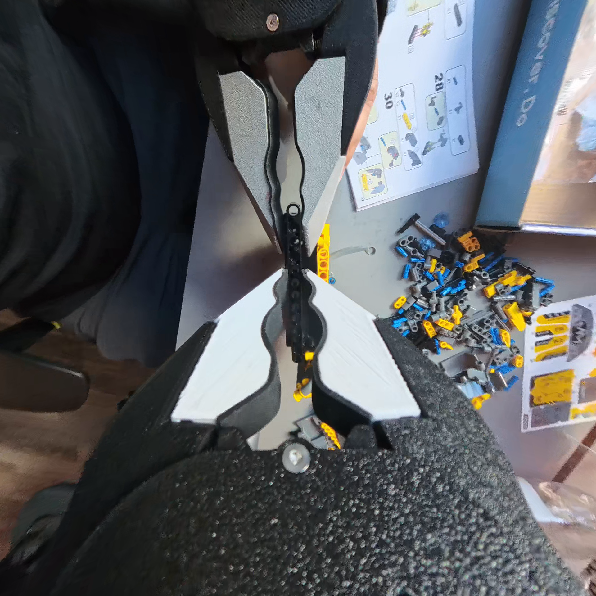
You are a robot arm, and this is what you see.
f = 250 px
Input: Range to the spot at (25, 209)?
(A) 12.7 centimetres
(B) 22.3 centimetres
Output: (B)
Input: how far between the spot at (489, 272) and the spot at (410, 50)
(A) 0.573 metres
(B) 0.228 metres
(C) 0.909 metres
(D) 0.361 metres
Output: (B)
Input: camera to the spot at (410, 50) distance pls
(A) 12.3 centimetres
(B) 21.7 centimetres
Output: (B)
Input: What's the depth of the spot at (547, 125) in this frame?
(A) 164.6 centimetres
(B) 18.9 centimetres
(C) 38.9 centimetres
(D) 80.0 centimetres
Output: (B)
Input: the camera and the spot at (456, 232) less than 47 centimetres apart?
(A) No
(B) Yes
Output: (B)
